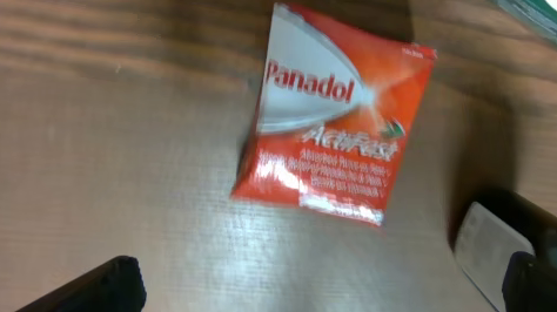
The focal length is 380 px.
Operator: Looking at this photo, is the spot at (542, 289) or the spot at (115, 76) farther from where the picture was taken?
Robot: the spot at (115, 76)
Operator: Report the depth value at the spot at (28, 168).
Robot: 20.0 centimetres
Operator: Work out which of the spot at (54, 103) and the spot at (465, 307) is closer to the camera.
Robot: the spot at (54, 103)
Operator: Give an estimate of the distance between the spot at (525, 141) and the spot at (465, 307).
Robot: 10.5 centimetres
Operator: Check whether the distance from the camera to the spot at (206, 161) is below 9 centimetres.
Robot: nope
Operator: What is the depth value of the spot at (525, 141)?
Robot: 19.5 centimetres
